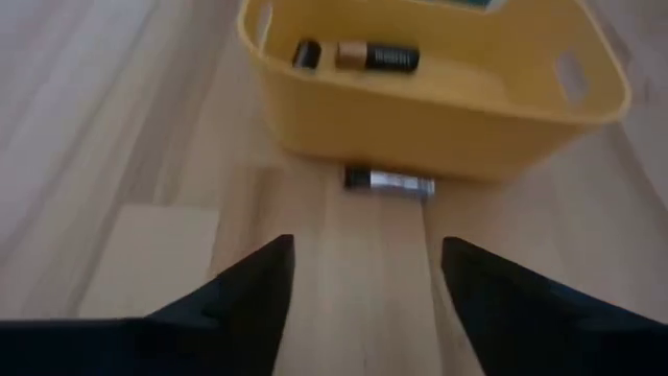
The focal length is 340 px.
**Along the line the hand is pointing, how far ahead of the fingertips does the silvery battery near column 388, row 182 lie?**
~6.0 cm

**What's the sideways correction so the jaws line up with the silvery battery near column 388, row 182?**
1.5 cm right

